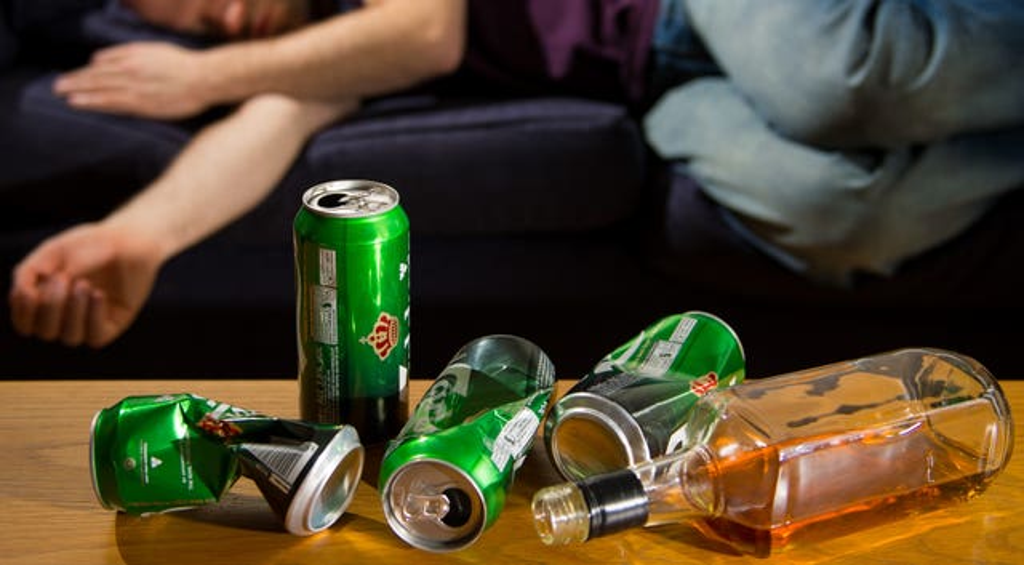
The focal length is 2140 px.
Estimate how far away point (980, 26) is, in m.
1.775
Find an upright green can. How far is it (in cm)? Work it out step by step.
Location: (352, 306)
Edge pixels: (349, 181), (368, 444)
Size in the image = √((368 - 349)² + (444 - 181)²) = 264 px
Physical size ≈ 15.5 cm
Depth = focal length × physical size / size in the image = 2140 × 15.5 / 264 = 125.6 cm
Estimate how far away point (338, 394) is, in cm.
128.1
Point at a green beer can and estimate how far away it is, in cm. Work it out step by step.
Location: (218, 458)
Edge pixels: (90, 445), (359, 474)
Size in the image = √((359 - 90)² + (474 - 445)²) = 271 px
Physical size ≈ 15.0 cm
Depth = focal length × physical size / size in the image = 2140 × 15.0 / 271 = 118.5 cm
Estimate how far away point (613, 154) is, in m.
1.868
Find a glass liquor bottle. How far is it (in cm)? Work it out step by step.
Location: (807, 455)
Edge pixels: (538, 517), (1008, 407)
Size in the image = √((1008 - 538)² + (517 - 407)²) = 483 px
Physical size ≈ 27.3 cm
Depth = focal length × physical size / size in the image = 2140 × 27.3 / 483 = 121.0 cm
